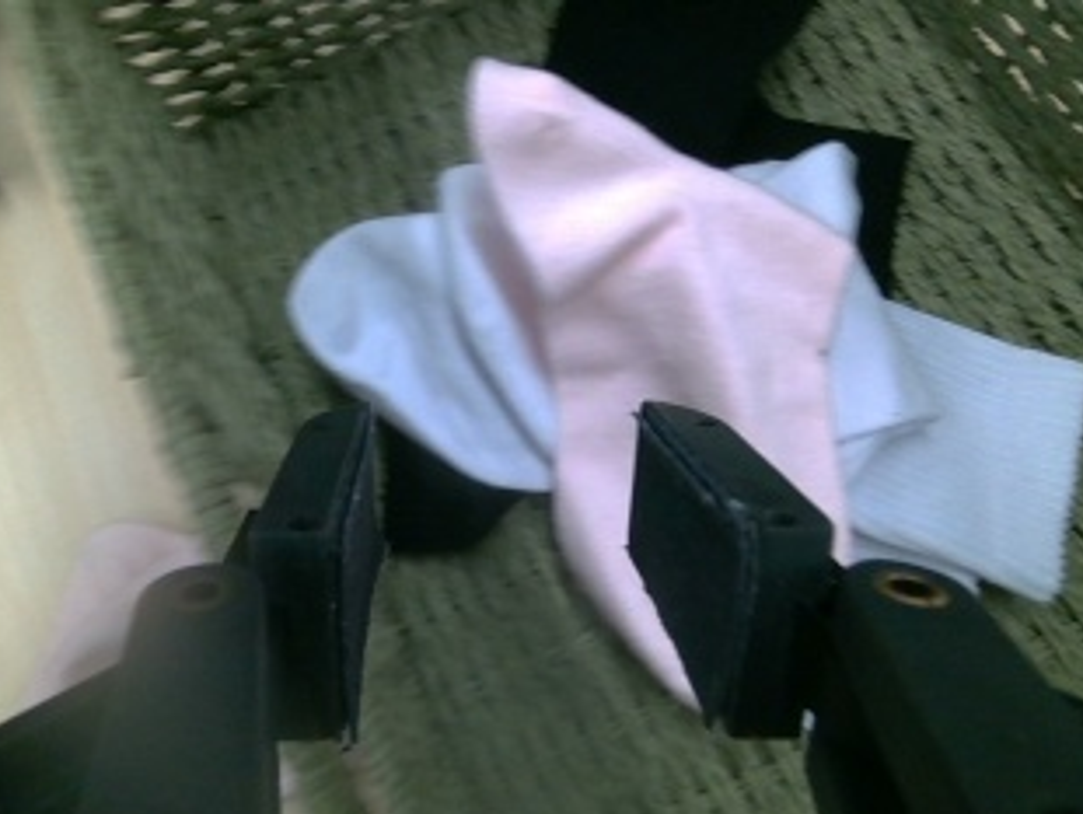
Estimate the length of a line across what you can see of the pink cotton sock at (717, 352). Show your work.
Real size ≈ 6.7 cm
Edges: (558, 389), (834, 326)
Size in pixels = sqrt((834 - 558)^2 + (389 - 326)^2) = 283 px
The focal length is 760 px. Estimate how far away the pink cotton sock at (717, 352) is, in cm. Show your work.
Depth = focal length * real size / size in pixels = 760 * 6.7 / 283 = 18.0 cm
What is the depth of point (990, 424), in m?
0.21
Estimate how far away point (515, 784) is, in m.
0.21
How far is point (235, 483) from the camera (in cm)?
14.1
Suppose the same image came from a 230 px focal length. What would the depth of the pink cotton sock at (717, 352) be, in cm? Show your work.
Depth = focal length * real size / size in pixels = 230 * 6.7 / 283 = 5.4 cm
